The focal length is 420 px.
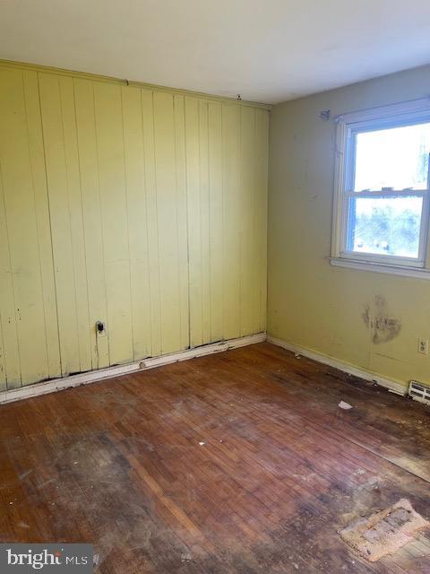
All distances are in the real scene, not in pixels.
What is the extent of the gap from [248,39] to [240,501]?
8.34 ft

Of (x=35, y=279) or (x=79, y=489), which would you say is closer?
(x=79, y=489)

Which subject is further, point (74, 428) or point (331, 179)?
point (331, 179)

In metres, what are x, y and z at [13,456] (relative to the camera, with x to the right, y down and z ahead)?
(-1.19, 1.00, 2.50)

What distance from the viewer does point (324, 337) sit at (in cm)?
397

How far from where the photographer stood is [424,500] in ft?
7.00

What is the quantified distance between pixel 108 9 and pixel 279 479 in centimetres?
257

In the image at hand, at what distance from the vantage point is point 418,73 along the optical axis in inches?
117

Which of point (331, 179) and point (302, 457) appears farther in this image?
point (331, 179)

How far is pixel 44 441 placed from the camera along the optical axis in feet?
8.76

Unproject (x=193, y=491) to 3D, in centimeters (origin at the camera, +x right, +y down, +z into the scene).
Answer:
(-11, 107, 222)

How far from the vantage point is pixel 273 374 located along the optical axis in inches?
148

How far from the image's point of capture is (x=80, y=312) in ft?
11.3

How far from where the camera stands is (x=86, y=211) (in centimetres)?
334

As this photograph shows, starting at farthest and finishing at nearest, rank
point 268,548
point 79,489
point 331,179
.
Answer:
point 331,179 → point 79,489 → point 268,548

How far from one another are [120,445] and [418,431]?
1.92 m

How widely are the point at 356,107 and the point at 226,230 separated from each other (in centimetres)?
155

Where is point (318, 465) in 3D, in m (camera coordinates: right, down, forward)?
(0.59, 1.02, 2.42)

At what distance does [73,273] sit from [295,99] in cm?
254

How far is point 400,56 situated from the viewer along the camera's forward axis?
275 cm

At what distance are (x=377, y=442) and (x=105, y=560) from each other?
1.72m

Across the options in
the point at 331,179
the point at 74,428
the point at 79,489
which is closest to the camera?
the point at 79,489

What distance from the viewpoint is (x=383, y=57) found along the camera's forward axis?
2.79 metres
